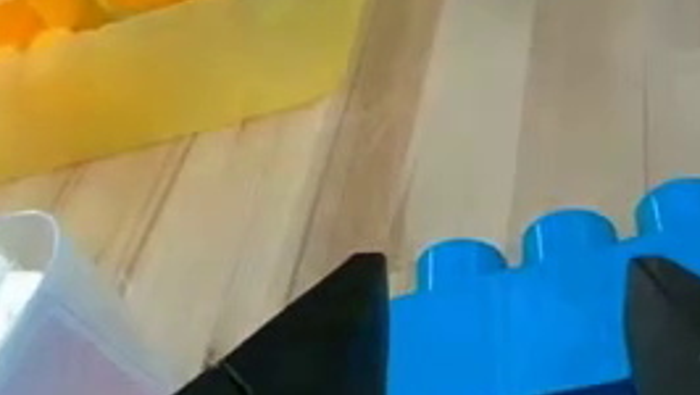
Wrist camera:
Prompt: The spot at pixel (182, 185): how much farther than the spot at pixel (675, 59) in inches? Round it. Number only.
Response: 4

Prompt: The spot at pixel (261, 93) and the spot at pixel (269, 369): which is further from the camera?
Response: spot at pixel (261, 93)

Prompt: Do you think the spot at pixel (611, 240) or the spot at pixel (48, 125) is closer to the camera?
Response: spot at pixel (611, 240)

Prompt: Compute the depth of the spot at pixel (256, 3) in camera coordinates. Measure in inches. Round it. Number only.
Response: 13

